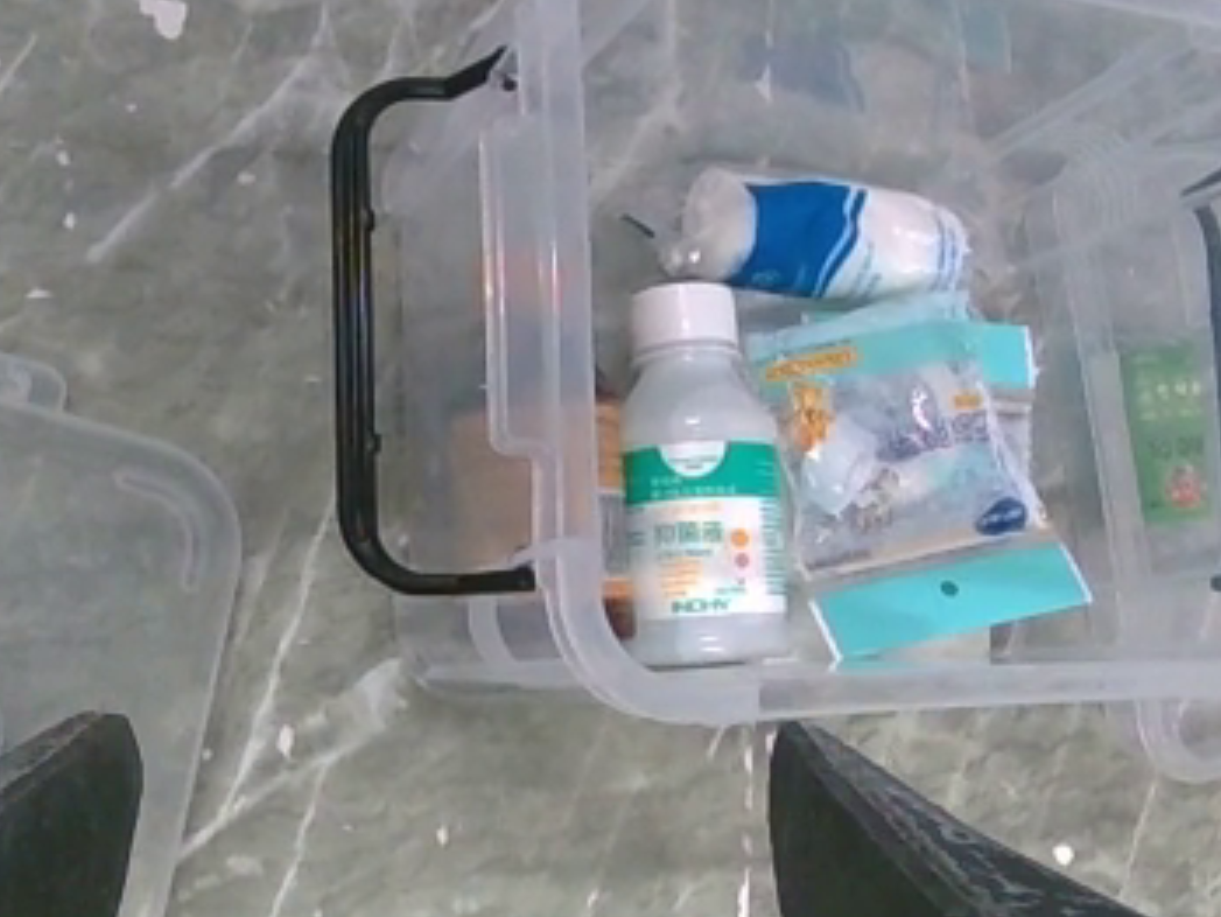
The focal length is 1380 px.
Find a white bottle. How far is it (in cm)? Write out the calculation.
Location: (704, 526)
Edges: (629, 476), (779, 470)
Size in the image = sqrt((779 - 629)**2 + (476 - 470)**2) = 150 px
True size ~ 3.9 cm
Distance from the camera = focal length * true size / size in the image = 1380 * 3.9 / 150 = 35.9 cm
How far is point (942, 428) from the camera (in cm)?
38.2
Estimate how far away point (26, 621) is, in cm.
32.7
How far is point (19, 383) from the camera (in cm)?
33.2
